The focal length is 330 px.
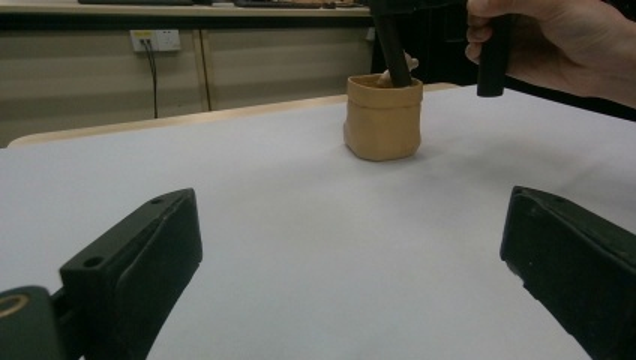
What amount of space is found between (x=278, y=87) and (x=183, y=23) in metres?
0.515

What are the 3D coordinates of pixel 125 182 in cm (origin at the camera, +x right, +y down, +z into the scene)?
(-17.4, 0.2, 29.2)

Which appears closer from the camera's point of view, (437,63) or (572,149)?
(572,149)

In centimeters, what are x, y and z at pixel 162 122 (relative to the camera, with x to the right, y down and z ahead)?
(-23.0, -8.6, 47.8)

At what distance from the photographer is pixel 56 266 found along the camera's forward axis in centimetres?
20.5

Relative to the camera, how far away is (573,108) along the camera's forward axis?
0.533m

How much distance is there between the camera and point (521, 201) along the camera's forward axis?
0.086 m

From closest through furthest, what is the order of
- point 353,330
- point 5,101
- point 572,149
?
point 353,330 → point 572,149 → point 5,101

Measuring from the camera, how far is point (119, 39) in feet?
3.964

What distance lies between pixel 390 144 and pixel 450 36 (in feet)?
0.367

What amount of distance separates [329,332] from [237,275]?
0.068m

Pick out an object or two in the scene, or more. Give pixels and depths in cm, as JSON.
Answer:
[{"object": "cup", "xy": [383, 117], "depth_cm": 32.2}]

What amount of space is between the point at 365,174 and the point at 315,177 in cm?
5.0

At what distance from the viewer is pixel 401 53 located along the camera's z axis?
0.323 metres

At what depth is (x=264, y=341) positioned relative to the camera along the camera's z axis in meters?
0.168

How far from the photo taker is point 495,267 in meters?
0.219

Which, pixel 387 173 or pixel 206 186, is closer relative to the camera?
pixel 206 186

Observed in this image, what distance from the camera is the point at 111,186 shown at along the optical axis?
285 millimetres
